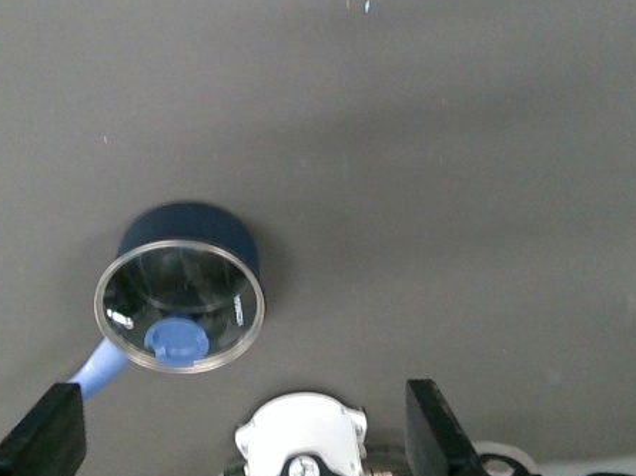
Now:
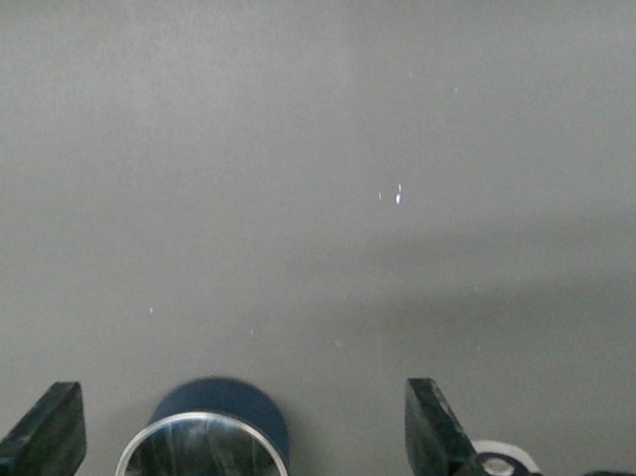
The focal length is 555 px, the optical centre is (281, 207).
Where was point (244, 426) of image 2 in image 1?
[215, 250]
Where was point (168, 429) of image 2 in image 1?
[141, 258]
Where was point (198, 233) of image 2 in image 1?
[147, 53]
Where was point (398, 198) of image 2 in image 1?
[367, 6]
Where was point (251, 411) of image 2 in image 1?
[220, 234]
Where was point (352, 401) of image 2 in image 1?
[318, 214]
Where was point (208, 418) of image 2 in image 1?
[180, 245]
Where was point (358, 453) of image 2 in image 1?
[323, 260]
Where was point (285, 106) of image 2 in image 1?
out of view
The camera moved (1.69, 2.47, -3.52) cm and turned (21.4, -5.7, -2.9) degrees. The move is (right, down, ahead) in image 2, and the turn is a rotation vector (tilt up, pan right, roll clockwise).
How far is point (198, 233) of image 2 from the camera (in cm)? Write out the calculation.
Same point in image 1: (147, 53)
Lens distortion: small
Without the rotation = (147, 53) rotated by (-21.4, 5.7, 2.9) degrees = (211, 260)
Shift in y = 260 - 233 = 27 px
Pixels from centre = 260 - 207 = 53 px
Depth = (focal length × move down - pixels from centre × move ahead) / shift = (555 × 2.47 - 53 × (-3.52)) / 27 = (1370.85 - (-186.56)) / 27 = 1557.41 / 27 = 57.7 cm
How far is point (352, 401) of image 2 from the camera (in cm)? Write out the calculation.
Same point in image 1: (318, 214)
Lens distortion: small
Without the rotation = (318, 214) rotated by (-21.4, 5.7, 2.9) degrees = (374, 438)
Shift in y = 438 - 401 = 37 px
Pixels from centre = 438 - 207 = 231 px
Depth = (focal length × move down - pixels from centre × move ahead) / shift = (555 × 2.47 - 231 × (-3.52)) / 37 = (1370.85 - (-813.12)) / 37 = 2183.97 / 37 = 59.0 cm
